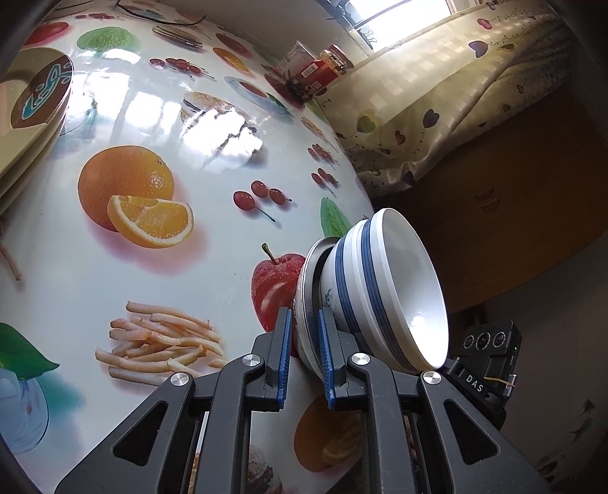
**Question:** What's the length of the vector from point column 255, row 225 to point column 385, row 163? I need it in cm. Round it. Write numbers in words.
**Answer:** Sixty-three centimetres

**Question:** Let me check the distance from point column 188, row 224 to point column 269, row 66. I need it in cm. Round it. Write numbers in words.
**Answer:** Forty-seven centimetres

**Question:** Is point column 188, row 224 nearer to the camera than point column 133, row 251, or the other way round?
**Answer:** Point column 133, row 251

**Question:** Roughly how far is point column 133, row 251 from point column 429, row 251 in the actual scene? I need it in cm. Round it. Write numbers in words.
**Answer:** One hundred seven centimetres

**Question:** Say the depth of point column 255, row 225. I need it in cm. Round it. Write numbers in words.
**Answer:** Eighteen centimetres

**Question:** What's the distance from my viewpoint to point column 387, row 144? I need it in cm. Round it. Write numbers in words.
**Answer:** Sixty-three centimetres

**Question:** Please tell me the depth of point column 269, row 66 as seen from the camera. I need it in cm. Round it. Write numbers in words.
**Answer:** Thirty-eight centimetres

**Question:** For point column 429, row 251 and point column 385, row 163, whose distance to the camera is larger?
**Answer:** Point column 429, row 251

